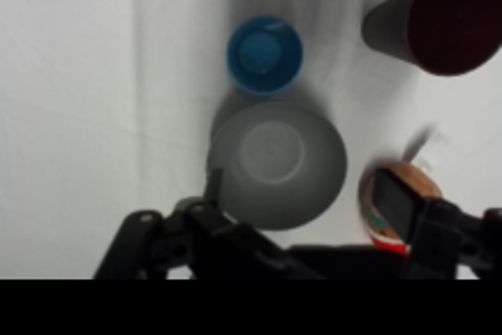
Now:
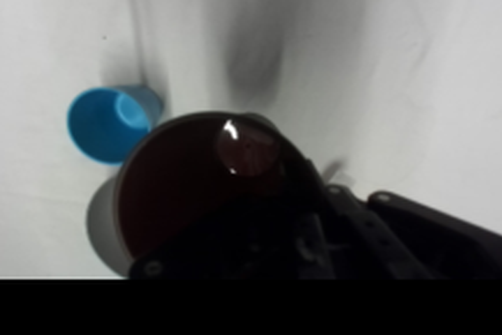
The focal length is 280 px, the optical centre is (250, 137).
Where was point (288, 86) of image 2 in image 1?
hidden
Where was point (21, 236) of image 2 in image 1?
[113, 172]
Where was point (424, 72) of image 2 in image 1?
out of view
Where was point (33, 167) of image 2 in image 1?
[143, 102]
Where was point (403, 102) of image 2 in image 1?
[497, 75]
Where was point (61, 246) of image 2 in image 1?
[150, 185]
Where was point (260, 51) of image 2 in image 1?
hidden
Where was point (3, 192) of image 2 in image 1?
[107, 125]
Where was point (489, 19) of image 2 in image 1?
out of view
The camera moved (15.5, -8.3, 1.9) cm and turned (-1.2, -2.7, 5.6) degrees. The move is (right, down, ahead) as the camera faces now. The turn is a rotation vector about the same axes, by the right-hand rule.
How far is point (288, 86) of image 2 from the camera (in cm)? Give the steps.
Match in image 1: hidden, so can't triangulate
Depth by eye: about 33.4 cm
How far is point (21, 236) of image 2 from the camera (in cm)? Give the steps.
Match in image 1: (113, 172)
Lens distortion: small
With the camera's turn undone = (113, 172) rotated by (1.2, 2.7, -5.6) degrees = (133, 178)
Shift in x = 133 - 21 = 112 px
Pixels from centre = 133 - 250 = -117 px
Depth = (focal length * move right - pixels from centre * move ahead) / shift = (280 * 15.5 - (-117) * 1.9) / 112 = (4340 - (-222.3)) / 112 = 4562.3 / 112 = 40.7 cm
